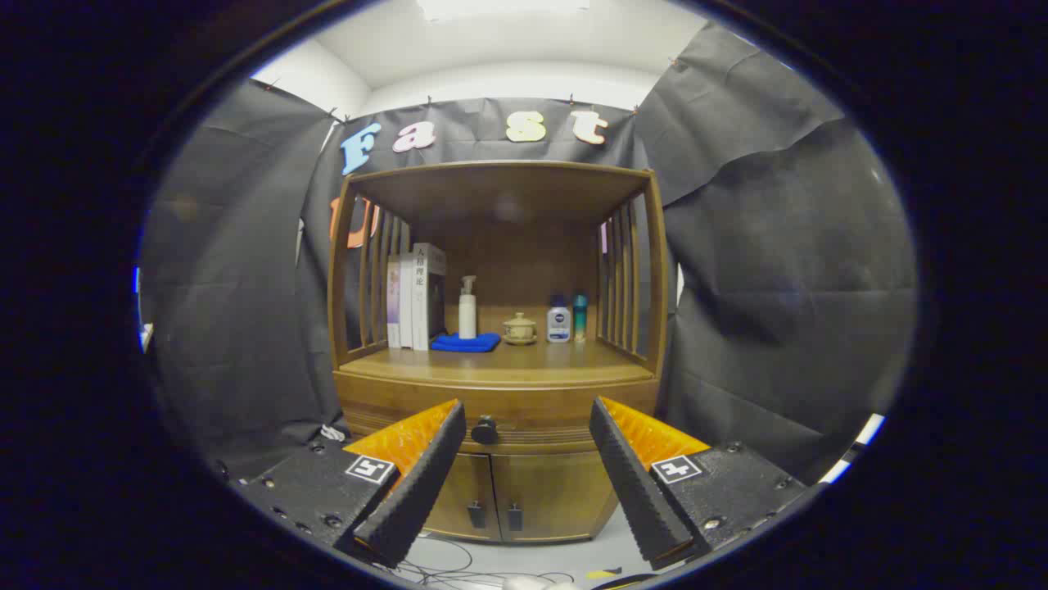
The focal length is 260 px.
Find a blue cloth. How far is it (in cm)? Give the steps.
Location: (464, 342)
Edge pixels: (431, 342), (499, 342)
Apparent span = 499 − 431 = 68 px
Physical span ≈ 15.5 cm
Distance from the camera = focal length × physical span ÷ apparent span = 260 × 15.5 ÷ 68 = 59.3 cm
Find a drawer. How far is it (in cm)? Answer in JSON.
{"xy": [507, 418], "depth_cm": 35.4}
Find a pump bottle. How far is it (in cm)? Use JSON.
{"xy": [467, 310], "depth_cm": 66.1}
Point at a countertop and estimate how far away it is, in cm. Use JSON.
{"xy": [499, 369], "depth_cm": 44.2}
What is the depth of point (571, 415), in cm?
35.9
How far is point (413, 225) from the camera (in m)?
0.68
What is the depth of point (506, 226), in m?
0.71
